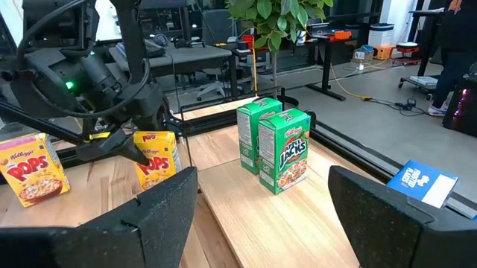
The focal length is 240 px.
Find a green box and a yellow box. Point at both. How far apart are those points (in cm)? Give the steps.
Green box: at (284, 129), depth ≈ 35.3 cm
Yellow box: at (32, 170), depth ≈ 44.7 cm
Difference across the image ≈ 45.8 cm
Depth difference = 44.7 - 35.3 = 9.4 cm
Total distance = sqrt(difference across the image^2 + depth difference^2) = sqrt(45.8^2 + 9.4^2) = 46.8 cm
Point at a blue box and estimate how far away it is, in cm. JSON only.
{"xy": [421, 182], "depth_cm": 22.6}
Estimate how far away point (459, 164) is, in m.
2.03
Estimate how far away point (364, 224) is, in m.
0.08
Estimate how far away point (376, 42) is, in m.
5.28
